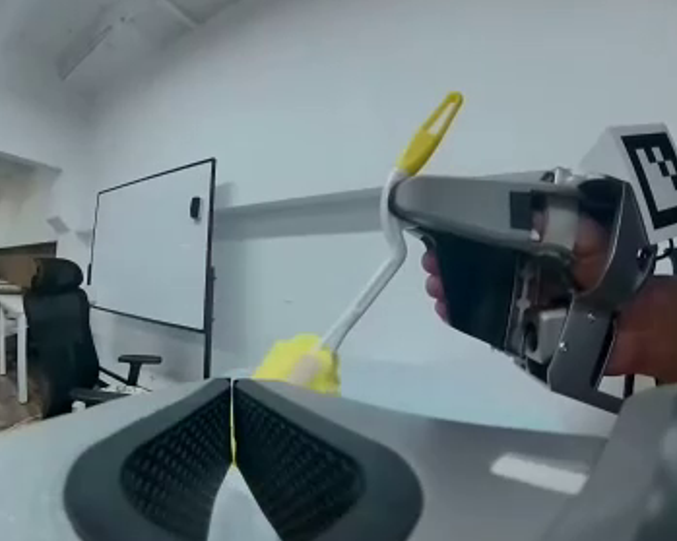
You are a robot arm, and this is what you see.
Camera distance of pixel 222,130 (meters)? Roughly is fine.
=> 1.60 m
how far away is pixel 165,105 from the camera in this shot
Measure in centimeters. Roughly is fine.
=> 180 cm
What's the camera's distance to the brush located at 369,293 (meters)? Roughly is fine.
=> 0.18 m
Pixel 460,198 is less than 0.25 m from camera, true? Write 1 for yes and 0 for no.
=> 1
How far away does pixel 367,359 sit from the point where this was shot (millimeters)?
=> 1449 mm
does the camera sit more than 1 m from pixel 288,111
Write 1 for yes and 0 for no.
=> 1
